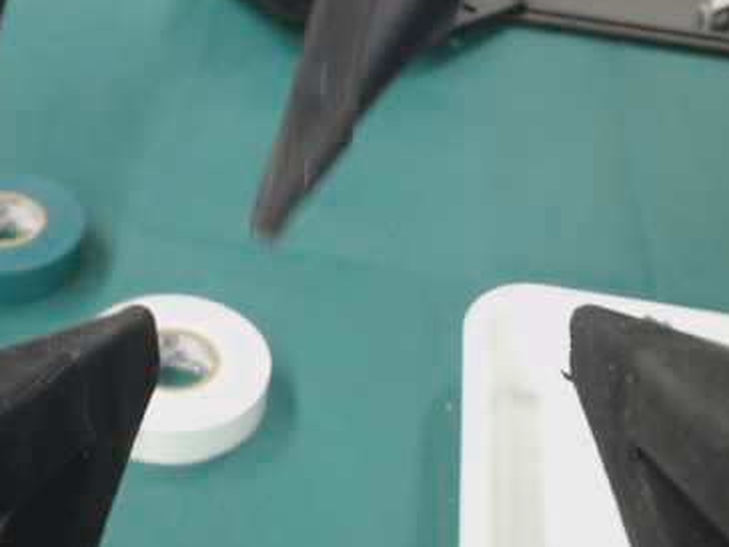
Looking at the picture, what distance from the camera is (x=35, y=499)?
0.425ft

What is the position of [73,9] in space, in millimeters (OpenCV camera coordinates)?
(-162, -147, 727)

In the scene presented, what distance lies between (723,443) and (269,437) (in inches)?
15.77

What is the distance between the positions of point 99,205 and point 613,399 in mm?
478

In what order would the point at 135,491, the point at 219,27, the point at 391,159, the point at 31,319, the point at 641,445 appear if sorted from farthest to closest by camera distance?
the point at 219,27 > the point at 391,159 > the point at 31,319 > the point at 135,491 > the point at 641,445

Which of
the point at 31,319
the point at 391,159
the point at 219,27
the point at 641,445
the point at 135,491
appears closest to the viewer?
the point at 641,445

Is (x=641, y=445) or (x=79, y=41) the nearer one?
(x=641, y=445)

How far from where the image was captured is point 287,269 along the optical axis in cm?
57.9

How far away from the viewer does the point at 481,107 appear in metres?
0.71

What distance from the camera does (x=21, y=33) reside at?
2.295ft

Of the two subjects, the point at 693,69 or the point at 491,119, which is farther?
the point at 693,69

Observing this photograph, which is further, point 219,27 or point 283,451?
point 219,27

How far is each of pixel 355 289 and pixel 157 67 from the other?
0.20 meters

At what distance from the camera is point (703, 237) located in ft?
2.13

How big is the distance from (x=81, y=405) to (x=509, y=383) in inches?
16.08

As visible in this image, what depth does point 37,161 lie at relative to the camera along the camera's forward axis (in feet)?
2.01

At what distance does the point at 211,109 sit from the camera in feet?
2.20

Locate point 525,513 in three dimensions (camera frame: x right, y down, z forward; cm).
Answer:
(6.1, 9.0, 48.7)

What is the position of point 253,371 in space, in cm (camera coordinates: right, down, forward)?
(-4.3, 3.8, 49.9)

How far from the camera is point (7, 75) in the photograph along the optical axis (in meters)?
0.67

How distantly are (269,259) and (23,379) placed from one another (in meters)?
0.46

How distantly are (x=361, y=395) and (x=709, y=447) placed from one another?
41.6 cm

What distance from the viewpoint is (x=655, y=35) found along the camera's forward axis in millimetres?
801
